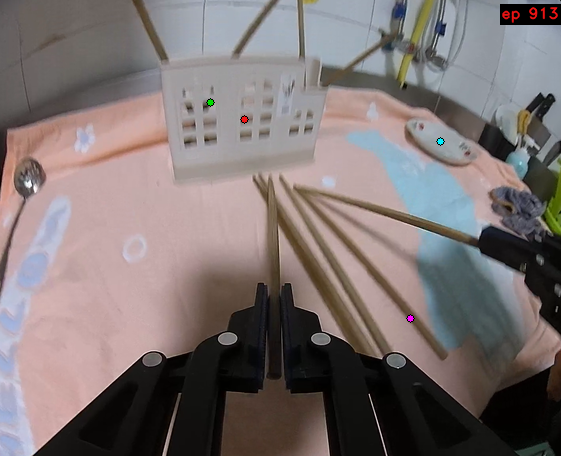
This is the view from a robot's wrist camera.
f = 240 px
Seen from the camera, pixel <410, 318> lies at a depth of one hundred seventy-seven millimetres.
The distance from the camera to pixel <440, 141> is four hundred seventy-seven millimetres.
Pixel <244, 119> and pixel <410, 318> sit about two hundred fifty millimetres from each other.
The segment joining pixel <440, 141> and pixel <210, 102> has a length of five hundred thirty-seven millimetres.
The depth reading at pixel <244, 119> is two hundred forty-one millimetres.
